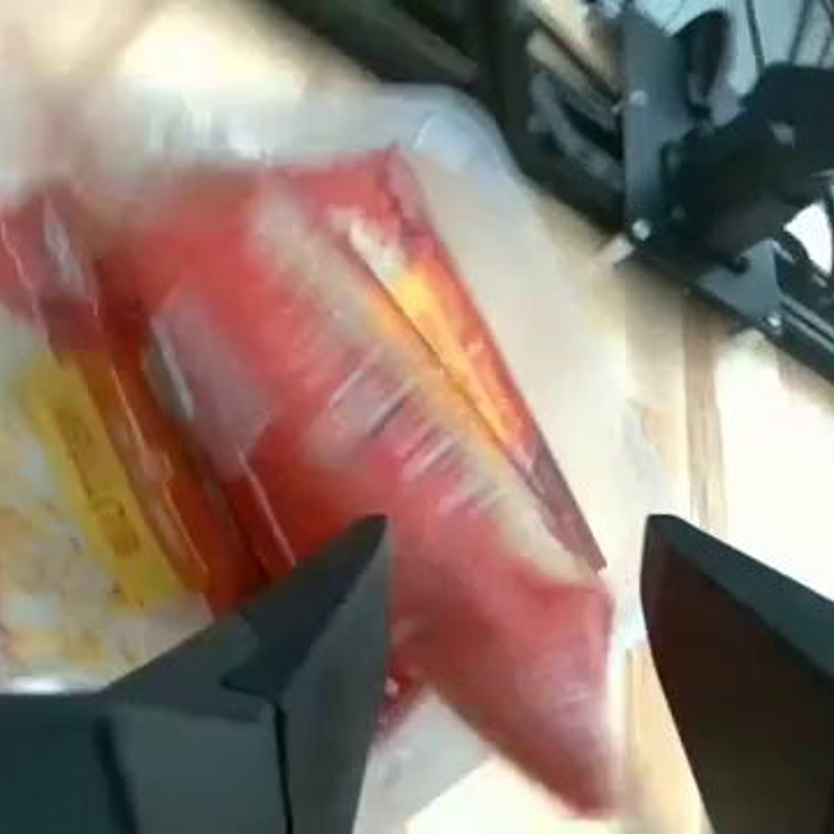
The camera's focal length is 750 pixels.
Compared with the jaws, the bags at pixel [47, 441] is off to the left.
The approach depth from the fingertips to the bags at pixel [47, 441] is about 0.06m.
